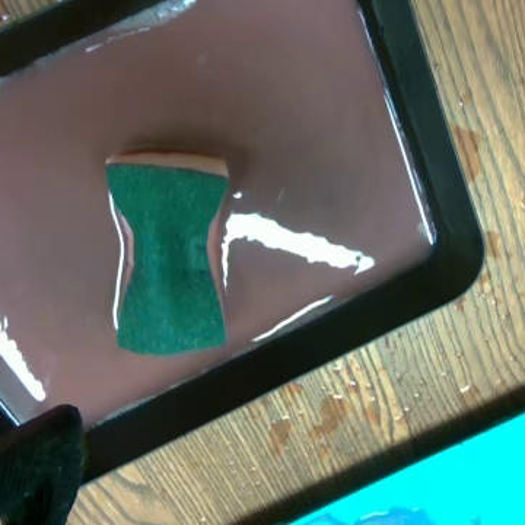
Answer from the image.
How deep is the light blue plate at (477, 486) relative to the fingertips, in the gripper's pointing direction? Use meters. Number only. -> 0.161
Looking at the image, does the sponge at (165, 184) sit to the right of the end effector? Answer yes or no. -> no
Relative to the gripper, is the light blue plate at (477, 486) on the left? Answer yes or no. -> no
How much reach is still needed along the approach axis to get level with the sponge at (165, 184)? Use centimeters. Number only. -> 12.4
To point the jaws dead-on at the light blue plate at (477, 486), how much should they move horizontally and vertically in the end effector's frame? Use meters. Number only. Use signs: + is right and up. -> (0.115, -0.217)
